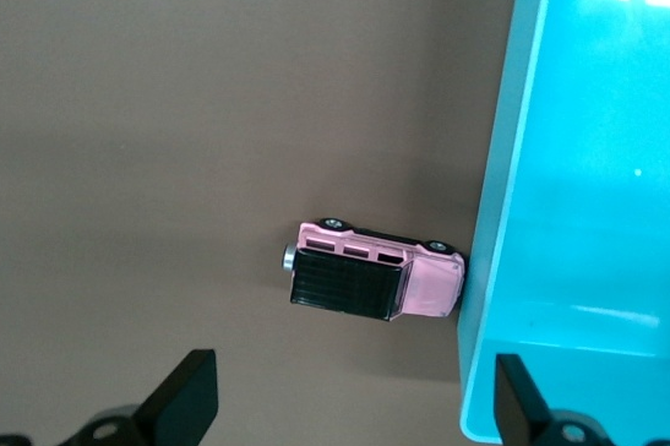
TCP correction for the bin @ column 633, row 200: right: 18.7 cm; up: 3.1 cm
fingertips to the pink jeep toy @ column 372, row 277 along approach axis: 14.2 cm
the bin @ column 633, row 200 camera range: 33.8 cm
